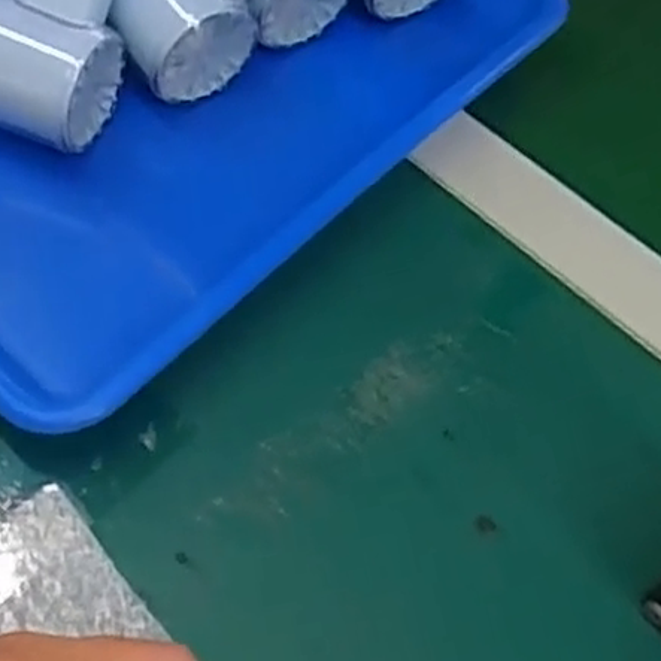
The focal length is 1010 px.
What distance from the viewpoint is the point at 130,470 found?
14.79 inches

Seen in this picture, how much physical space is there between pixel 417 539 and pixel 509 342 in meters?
0.091

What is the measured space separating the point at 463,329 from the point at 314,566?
0.374 feet

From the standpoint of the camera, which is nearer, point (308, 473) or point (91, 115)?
point (308, 473)

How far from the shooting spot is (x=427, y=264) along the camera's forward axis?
1.376 ft

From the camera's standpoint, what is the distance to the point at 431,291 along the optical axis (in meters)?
0.417

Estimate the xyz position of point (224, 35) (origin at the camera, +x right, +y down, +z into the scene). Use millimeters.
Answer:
(-46, -129, 432)

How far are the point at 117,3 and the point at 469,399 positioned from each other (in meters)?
0.225

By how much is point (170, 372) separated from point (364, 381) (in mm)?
76

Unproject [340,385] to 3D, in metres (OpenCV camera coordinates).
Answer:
(0.004, 0.021, 0.398)

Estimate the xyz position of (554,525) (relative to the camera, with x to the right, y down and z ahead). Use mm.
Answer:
(81, 71, 387)

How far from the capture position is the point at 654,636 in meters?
0.369

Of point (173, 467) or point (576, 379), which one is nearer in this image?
point (173, 467)

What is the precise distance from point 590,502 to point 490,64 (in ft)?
0.652

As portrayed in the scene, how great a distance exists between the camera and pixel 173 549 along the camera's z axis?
362 millimetres

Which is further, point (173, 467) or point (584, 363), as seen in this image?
point (584, 363)

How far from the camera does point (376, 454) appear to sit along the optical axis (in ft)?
1.279

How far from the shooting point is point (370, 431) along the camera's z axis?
39.5 cm

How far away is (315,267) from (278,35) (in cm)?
12.6

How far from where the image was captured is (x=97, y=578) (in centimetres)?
35.1

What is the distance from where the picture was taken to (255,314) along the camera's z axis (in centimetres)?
39.6
